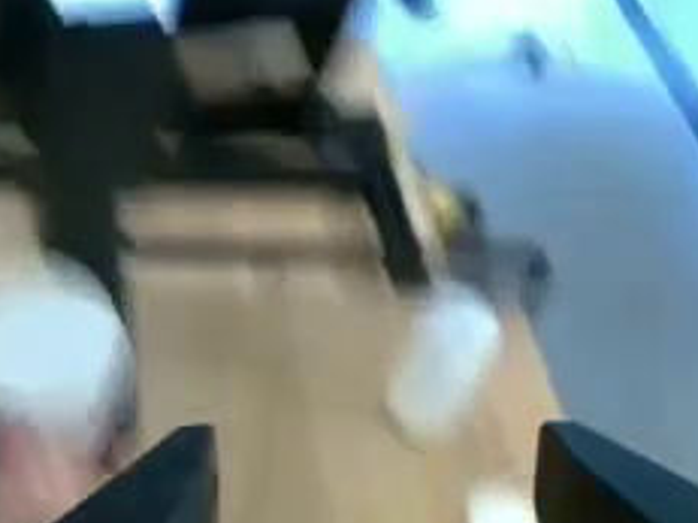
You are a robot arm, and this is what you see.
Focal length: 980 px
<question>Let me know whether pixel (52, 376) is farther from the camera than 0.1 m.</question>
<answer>yes</answer>
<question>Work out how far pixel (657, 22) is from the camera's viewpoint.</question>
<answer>2.74 m</answer>
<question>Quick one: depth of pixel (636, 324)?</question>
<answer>1.95 m</answer>
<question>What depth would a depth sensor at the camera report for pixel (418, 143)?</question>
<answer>2.16 m</answer>
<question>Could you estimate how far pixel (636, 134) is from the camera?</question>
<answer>2.36 m</answer>
